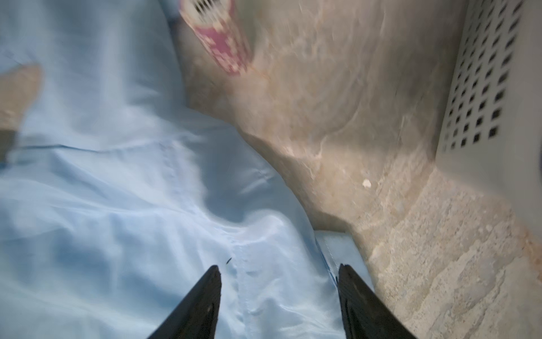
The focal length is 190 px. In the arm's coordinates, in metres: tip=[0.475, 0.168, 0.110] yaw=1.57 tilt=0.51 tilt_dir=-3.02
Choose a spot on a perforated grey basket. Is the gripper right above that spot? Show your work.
Perforated grey basket: pixel (483, 102)
Going straight down, the gripper lands at: (281, 235)
Error right in the image ≈ 0.139 m
Error up in the image ≈ 0.093 m
Image right, in the arm's axes = (cos(yaw), sin(yaw)) = (cos(1.57), sin(1.57)) = (0.001, 1.000)
Image up, in the arm's axes = (-sin(yaw), cos(yaw)) = (-1.000, 0.001)
Move = error right × image right + error up × image up = 0.139 × (0.001, 1.000) + 0.093 × (-1.000, 0.001) = (-0.093, 0.139) m
Goal = tip + move = (0.475, 0.168) + (-0.093, 0.139) = (0.382, 0.307) m
Length of the move = √((-0.093)² + 0.139²) = 0.167 m
Lined up (within 0.02 m)? 0.167 ≥ 0.02, so no
